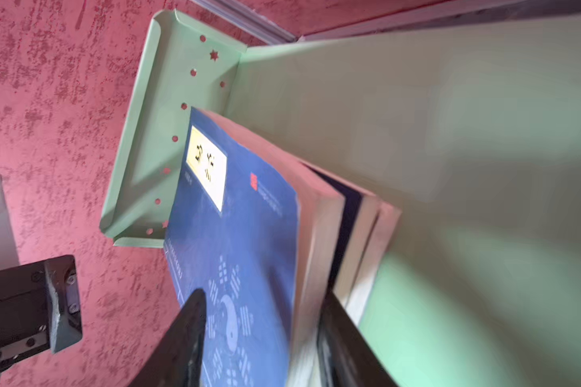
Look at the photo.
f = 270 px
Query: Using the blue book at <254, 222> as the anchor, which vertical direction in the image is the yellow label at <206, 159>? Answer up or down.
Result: Up
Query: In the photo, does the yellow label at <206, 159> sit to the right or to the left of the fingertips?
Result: Left
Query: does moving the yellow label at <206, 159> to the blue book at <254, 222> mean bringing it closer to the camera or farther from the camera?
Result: Closer
